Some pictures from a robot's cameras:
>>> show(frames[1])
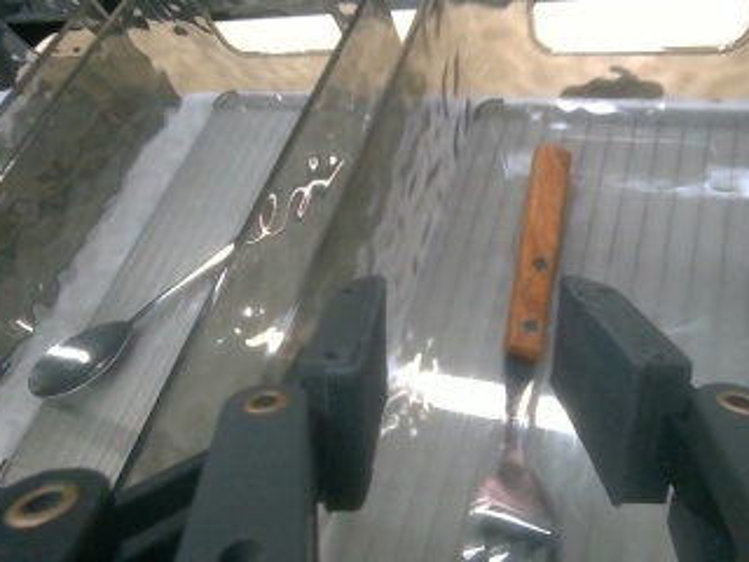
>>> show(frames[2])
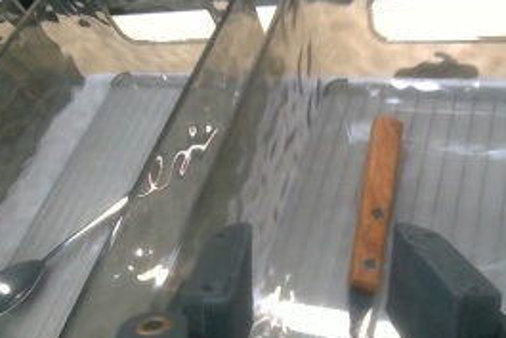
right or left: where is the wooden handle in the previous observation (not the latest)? right
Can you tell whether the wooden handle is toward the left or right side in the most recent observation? right
